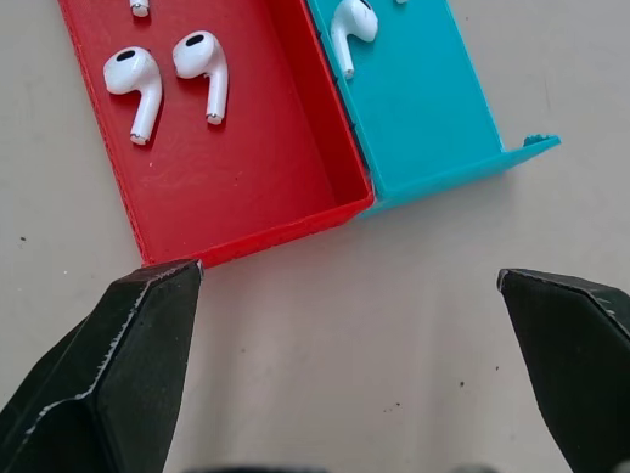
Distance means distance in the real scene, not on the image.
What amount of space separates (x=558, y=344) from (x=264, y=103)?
125 mm

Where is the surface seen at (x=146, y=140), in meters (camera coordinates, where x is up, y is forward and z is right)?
(0.031, 0.157, -0.055)

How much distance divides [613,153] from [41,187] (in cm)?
21.6

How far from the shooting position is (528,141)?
173 millimetres

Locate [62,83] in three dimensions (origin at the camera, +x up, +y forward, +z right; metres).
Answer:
(0.051, 0.160, -0.084)

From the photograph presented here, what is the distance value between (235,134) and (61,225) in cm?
6.3

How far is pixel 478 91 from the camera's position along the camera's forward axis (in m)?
0.189

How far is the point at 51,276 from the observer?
0.147 meters

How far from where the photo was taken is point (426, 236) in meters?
0.179

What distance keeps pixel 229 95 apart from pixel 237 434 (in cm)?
11.3

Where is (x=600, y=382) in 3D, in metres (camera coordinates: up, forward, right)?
(-0.022, 0.071, 0.043)

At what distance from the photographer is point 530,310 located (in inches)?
3.58

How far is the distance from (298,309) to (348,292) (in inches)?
0.74

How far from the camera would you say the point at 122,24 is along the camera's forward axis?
0.541 feet

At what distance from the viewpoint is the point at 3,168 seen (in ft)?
0.494

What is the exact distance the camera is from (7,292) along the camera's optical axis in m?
0.144

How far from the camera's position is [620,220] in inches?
7.55

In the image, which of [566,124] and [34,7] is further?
[566,124]

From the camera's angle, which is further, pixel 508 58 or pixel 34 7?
pixel 508 58

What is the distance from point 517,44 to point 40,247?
194 mm
